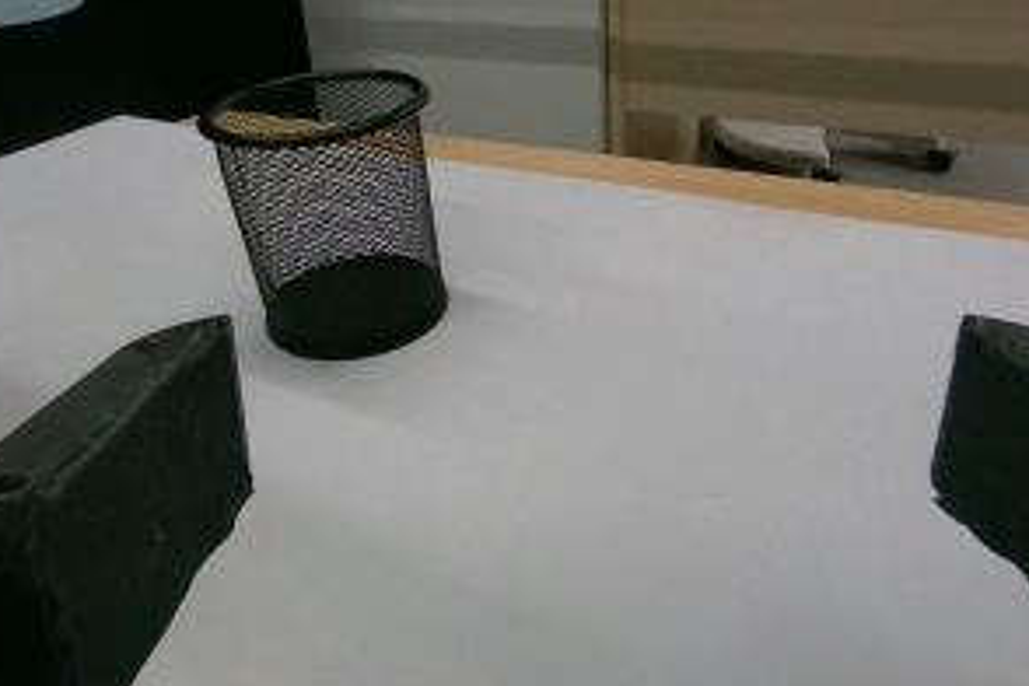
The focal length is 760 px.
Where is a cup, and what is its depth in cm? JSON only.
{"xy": [316, 134], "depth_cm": 26.7}
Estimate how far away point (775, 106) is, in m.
1.43
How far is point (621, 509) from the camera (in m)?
0.24
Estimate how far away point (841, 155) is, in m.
2.01
